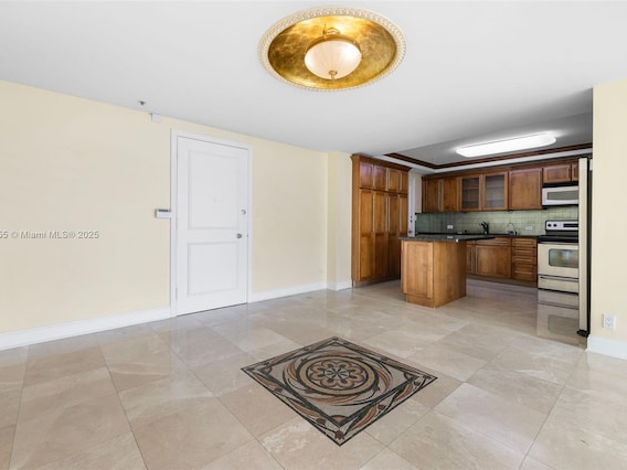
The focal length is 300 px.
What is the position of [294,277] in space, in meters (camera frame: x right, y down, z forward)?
(-0.32, 0.71, 4.96)

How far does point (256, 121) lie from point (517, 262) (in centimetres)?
536

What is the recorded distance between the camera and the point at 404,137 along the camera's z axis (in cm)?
432

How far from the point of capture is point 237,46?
83.8 inches

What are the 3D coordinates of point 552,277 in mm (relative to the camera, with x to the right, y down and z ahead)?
(3902, 694, 4897)

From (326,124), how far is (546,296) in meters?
4.44

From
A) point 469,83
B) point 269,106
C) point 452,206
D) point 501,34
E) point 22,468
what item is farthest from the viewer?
point 452,206

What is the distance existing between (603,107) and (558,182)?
3355 millimetres

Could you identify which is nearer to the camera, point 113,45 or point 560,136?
point 113,45

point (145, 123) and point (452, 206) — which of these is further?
point (452, 206)

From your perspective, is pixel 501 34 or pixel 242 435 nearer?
pixel 242 435

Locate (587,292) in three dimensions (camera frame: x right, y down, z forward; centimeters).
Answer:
(281, 59, 307)

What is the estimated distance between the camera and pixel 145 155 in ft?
11.2

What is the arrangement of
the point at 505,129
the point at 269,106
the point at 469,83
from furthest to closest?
the point at 505,129 → the point at 269,106 → the point at 469,83

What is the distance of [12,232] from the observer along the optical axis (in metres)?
2.70

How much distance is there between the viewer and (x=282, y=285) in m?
4.80

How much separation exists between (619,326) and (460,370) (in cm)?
155

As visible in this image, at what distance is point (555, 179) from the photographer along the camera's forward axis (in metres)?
5.51

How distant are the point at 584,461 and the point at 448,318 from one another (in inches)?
88.2

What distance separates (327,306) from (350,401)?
2286 millimetres

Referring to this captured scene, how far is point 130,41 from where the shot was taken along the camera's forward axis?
207 cm

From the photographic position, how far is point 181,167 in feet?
12.2

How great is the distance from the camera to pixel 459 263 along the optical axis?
4.68 meters
